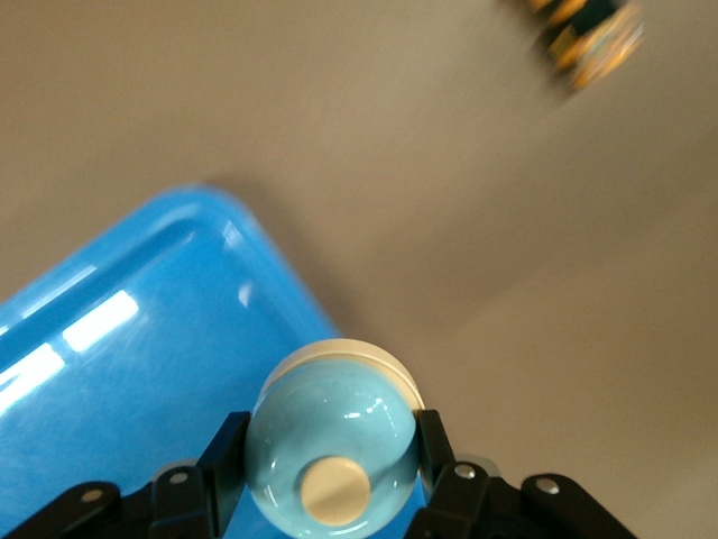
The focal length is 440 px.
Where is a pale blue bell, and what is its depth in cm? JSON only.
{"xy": [331, 432], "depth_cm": 13.2}
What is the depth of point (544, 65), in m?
0.261
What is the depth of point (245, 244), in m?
0.231
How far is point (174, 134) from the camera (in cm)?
24.2
